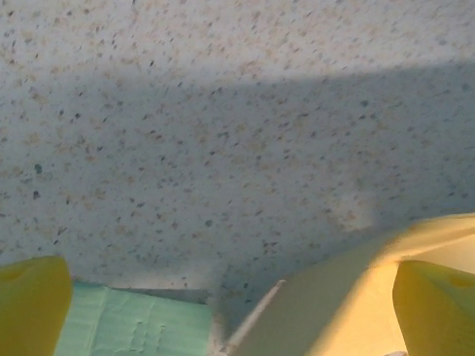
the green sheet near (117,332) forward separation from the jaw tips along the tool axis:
0.031 m
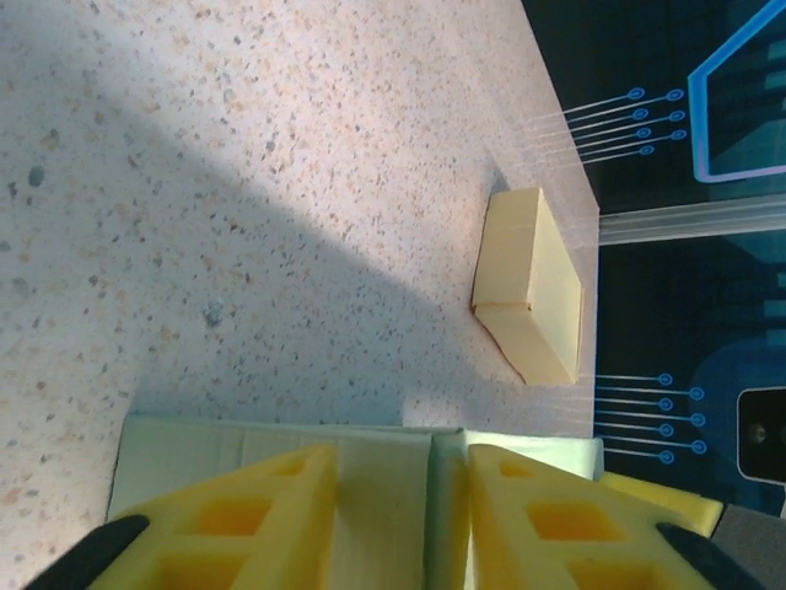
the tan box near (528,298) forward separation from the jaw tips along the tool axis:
0.218 m
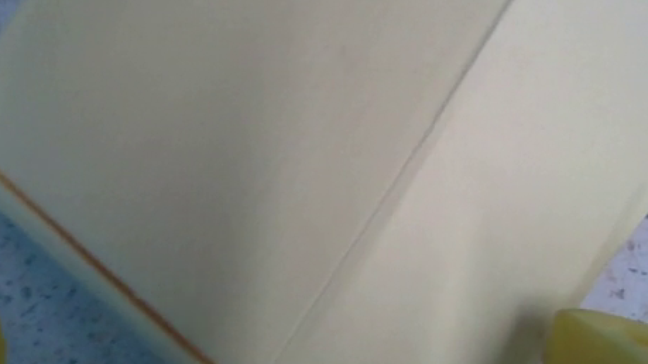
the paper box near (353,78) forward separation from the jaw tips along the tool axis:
0.033 m
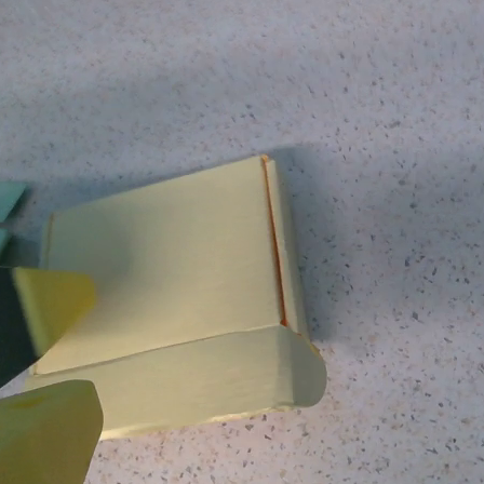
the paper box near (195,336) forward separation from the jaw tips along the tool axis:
0.098 m
